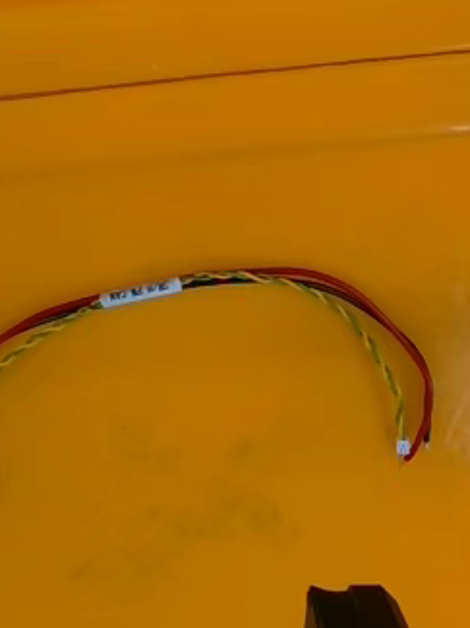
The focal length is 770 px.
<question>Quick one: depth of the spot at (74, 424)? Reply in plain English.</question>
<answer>The spot at (74, 424) lies at roughly 239mm from the camera.</answer>
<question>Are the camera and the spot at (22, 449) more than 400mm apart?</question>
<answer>no</answer>
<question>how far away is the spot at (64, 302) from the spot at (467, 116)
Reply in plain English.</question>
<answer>A straight line from the spot at (467, 116) to the spot at (64, 302) would be 125mm long.</answer>
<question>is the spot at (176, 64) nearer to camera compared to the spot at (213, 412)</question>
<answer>yes</answer>
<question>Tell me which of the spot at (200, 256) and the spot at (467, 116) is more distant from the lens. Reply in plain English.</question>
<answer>Measured from the camera, the farther of the spot at (200, 256) and the spot at (467, 116) is the spot at (200, 256).</answer>
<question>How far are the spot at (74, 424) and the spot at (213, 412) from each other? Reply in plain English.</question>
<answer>Straight-line distance, the spot at (74, 424) to the spot at (213, 412): 44mm.</answer>
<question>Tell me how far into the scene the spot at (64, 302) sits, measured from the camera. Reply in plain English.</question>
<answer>The image puts the spot at (64, 302) at a depth of 220mm.</answer>
